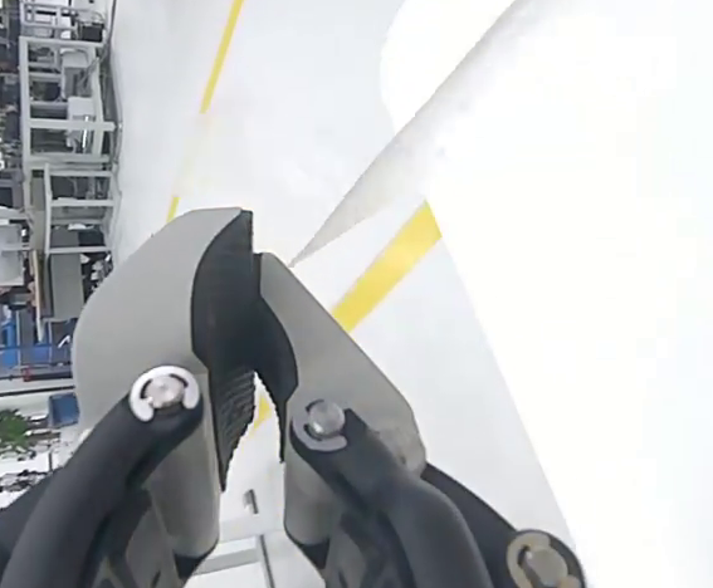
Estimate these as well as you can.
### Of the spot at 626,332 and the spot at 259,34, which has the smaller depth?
The spot at 626,332

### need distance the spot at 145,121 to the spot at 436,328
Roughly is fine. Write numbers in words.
Two hundred eighty centimetres

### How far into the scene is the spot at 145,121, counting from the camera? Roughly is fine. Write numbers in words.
Three hundred fifty-three centimetres

